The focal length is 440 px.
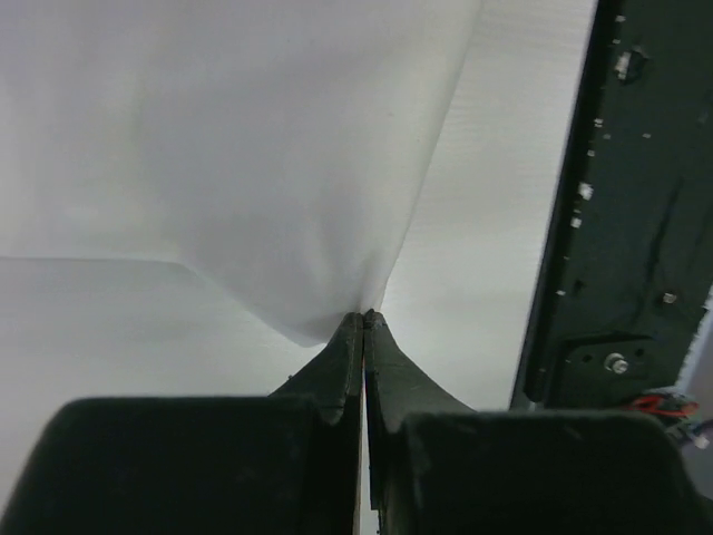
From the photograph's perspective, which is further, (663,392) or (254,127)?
(663,392)

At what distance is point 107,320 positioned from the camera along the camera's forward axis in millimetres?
210

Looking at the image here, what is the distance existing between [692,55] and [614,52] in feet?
0.15

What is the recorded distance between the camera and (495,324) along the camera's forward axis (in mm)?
266

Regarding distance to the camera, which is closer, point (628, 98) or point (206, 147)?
point (206, 147)

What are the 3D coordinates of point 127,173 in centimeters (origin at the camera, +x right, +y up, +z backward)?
(-10.3, 4.2, -18.9)

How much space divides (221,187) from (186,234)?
0.092ft

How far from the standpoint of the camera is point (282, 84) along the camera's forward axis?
0.618ft

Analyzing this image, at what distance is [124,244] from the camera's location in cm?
19.9

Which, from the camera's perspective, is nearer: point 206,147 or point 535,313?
point 206,147

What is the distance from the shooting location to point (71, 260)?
196mm

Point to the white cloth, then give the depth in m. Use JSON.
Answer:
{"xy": [223, 145], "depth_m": 0.193}

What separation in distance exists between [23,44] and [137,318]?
0.398 feet

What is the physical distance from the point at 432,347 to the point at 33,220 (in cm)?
21.0

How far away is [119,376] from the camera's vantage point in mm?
223

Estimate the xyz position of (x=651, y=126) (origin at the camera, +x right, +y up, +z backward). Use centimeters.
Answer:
(15.7, 7.7, -23.4)

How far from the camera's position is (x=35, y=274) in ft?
0.64

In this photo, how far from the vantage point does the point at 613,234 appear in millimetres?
256
